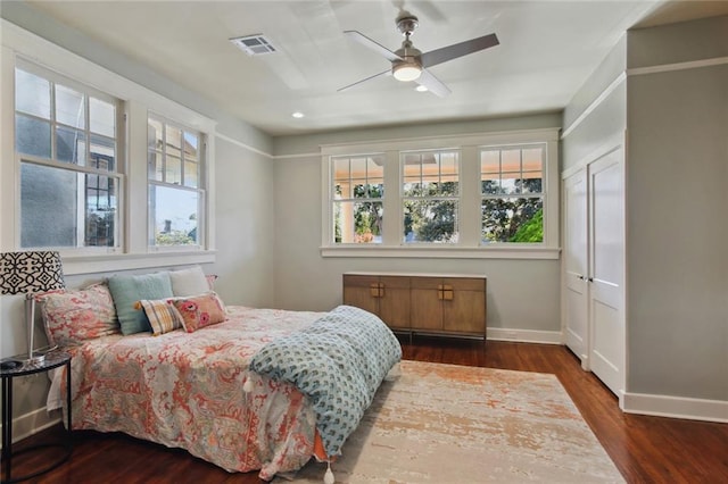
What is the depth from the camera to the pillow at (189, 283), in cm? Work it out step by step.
Opposite edges: (171, 286), (207, 278)
Physical size parallel to the image plane ≈ 34.1 cm
Size in pixels = sqrt((207 - 171)^2 + (286 - 278)^2) = 37 px
Focal length ≈ 370 px
Depth = focal length * physical size / size in pixels = 370 * 34.1 / 37 = 341.0 cm
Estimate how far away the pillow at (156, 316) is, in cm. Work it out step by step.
Opposite edges: (148, 299), (161, 334)
Physical size parallel to the image plane ≈ 28.3 cm
Size in pixels = sqrt((161 - 148)^2 + (334 - 299)^2) = 37 px
Depth = focal length * physical size / size in pixels = 370 * 28.3 / 37 = 283.0 cm
